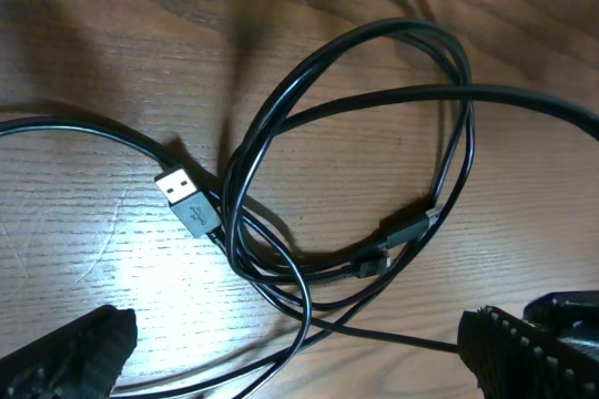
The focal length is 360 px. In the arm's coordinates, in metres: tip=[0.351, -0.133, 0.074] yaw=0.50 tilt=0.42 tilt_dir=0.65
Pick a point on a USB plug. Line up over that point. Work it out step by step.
USB plug: pixel (190, 205)
Going straight down, the gripper lands at: (236, 228)
Gap right in the picture ~ -0.016 m
Gap up in the picture ~ 0.009 m
Picture right, in the arm's axes = (cos(yaw), sin(yaw)) = (cos(0.50), sin(0.50)) = (0.878, 0.479)
Picture up, in the arm's axes = (-sin(yaw), cos(yaw)) = (-0.479, 0.878)
Move = gap right * picture right + gap up * picture up = -0.016 * (0.878, 0.479) + 0.009 * (-0.479, 0.878) = (-0.018, 0.000) m
Goal = tip + move = (0.351, -0.133) + (-0.018, 0.000) = (0.333, -0.133) m
Length of the move = sqrt((-0.018)**2 + 0.000**2) = 0.018 m
Lined up before moving (within 0.02 m)? 0.018 < 0.02, so yes
